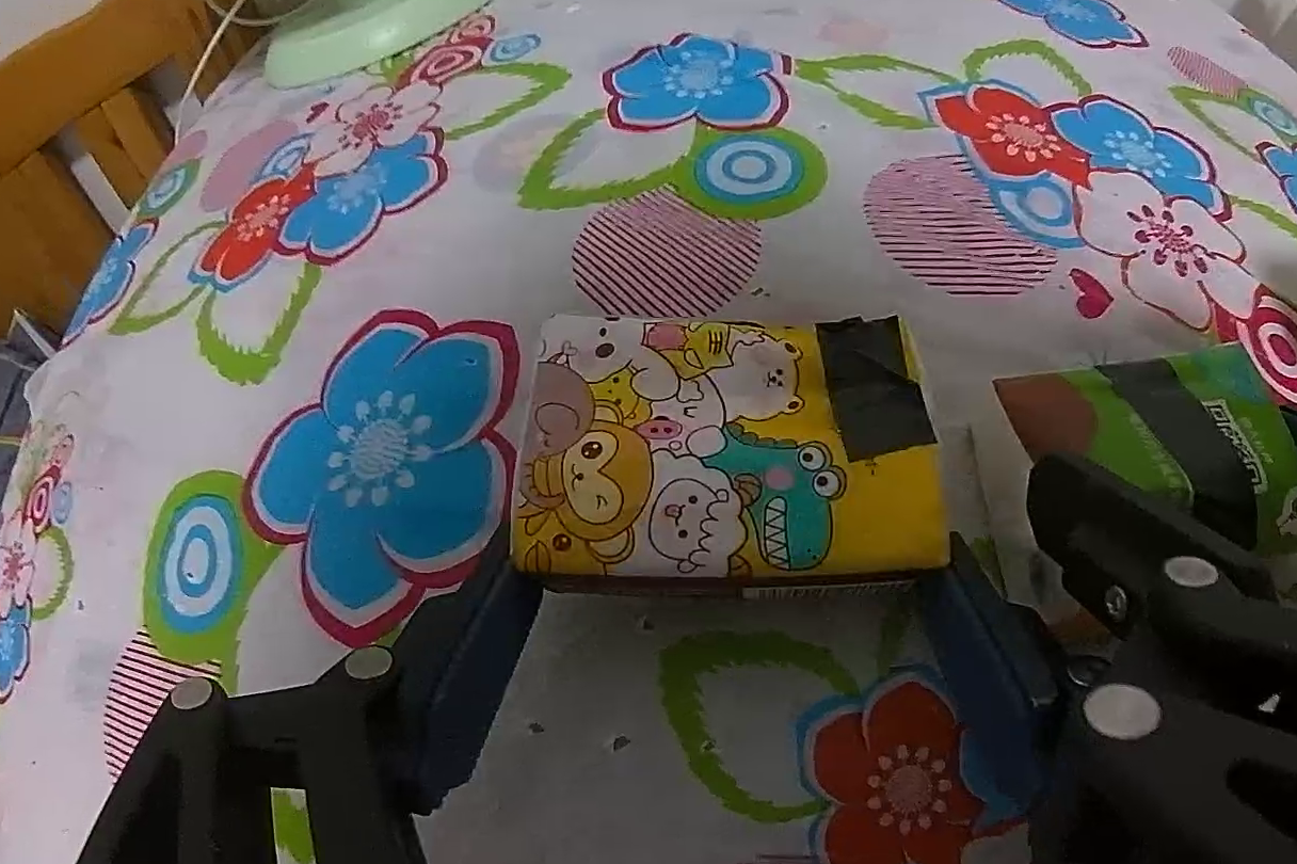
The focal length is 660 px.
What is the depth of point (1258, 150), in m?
0.21
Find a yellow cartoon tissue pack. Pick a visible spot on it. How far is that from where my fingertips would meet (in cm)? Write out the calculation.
Where the fingertips would meet: at (724, 534), depth ≈ 13.1 cm
Yellow cartoon tissue pack: at (720, 457), depth ≈ 10.9 cm
Forward = object depth − fingertip depth = 10.9 − 13.1 = -2.2 cm
Right of the fingertips ≈ -0.1 cm
Down from the fingertips ≈ -1.9 cm
Straight-line distance = √(forward² + right² + down²) = √((-2.2)² + (-0.1)² + (-1.9)²) = 2.9 cm
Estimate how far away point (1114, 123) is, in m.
0.21
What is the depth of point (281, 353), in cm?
16.9
